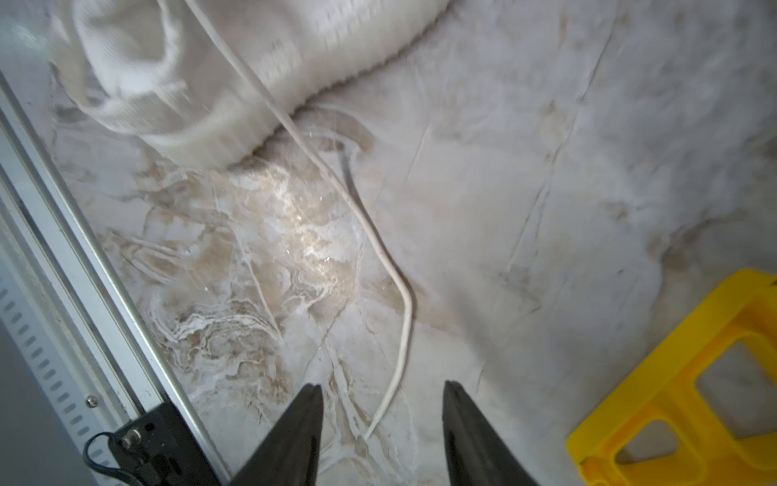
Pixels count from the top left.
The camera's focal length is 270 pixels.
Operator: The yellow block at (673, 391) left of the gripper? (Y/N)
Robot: N
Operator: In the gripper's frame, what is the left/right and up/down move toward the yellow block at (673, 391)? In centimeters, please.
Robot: 14.7 cm right and 3.8 cm down
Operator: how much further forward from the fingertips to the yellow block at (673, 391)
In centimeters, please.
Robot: 3.0 cm
